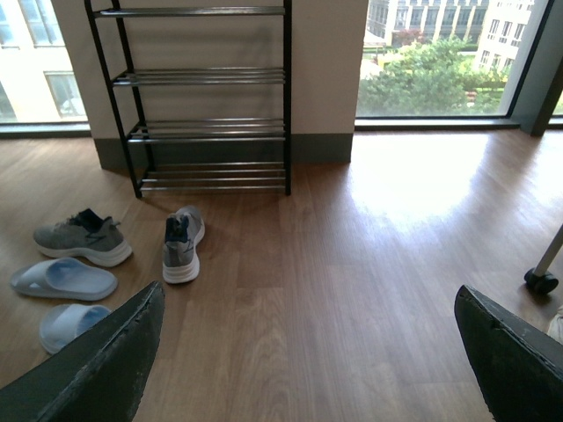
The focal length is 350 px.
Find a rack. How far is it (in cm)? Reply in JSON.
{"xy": [243, 175], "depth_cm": 129.5}
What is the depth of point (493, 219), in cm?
105.7
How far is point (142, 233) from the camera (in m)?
0.98
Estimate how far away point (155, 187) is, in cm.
120.3
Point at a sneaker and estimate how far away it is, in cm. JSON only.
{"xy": [92, 237], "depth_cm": 87.7}
